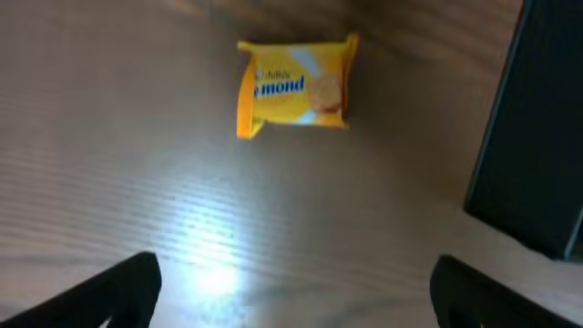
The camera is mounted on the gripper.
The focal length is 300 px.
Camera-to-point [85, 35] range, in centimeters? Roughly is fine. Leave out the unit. 19
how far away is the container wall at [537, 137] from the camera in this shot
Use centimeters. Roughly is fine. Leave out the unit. 19
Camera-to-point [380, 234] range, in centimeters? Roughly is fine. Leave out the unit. 23
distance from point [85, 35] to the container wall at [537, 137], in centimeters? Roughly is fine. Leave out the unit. 30
